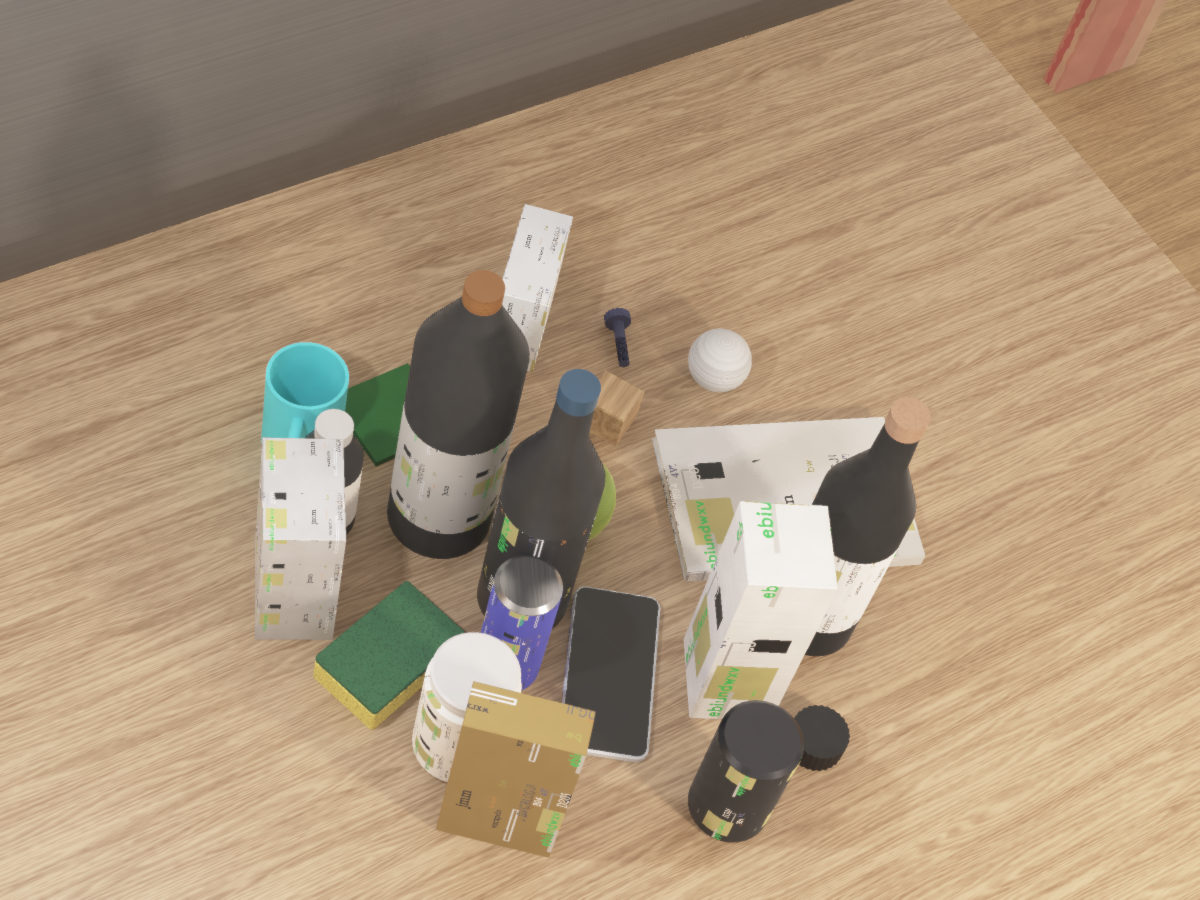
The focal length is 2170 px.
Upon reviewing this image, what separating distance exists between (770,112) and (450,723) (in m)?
0.816

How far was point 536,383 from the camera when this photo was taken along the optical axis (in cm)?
192.0

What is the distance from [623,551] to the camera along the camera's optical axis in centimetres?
183.7

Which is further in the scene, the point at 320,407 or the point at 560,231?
the point at 560,231

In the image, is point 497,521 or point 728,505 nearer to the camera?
point 497,521

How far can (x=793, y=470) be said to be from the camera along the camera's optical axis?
6.222 ft

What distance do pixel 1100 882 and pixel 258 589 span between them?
2.325 feet

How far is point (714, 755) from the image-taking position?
1629 millimetres

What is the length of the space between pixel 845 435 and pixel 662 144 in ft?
1.215

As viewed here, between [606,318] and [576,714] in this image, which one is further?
[606,318]

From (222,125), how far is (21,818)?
674 millimetres

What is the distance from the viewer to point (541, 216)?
1901mm

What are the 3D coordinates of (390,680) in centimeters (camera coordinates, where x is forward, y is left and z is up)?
(169.5, 16.4, -18.0)

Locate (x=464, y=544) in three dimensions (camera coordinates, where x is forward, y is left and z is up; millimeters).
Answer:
(1793, 112, -78)

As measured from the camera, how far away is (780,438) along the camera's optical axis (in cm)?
191.3

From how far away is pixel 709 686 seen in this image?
1.714 m

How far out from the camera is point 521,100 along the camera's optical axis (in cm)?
218.8
